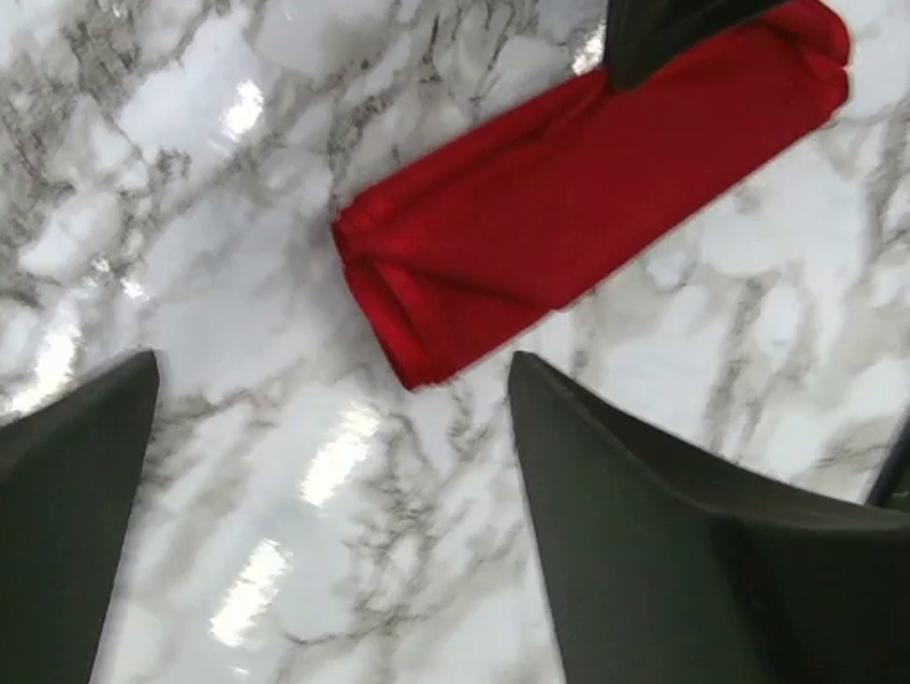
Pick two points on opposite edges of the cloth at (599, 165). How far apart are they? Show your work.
Actual span ≈ 7.4 cm
Opposite edges: (553, 89), (648, 246)
Apparent span = √((648 − 553)² + (246 − 89)²) = 184 px
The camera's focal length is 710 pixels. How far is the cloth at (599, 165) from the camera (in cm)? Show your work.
Distance = focal length × actual span ÷ apparent span = 710 × 7.4 ÷ 184 = 28.6 cm
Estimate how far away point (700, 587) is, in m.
0.063
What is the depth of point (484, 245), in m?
0.270
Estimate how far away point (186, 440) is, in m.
0.260
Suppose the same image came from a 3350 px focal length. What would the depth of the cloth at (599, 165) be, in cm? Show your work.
Distance = focal length × actual span ÷ apparent span = 3350 × 7.4 ÷ 184 = 134.7 cm
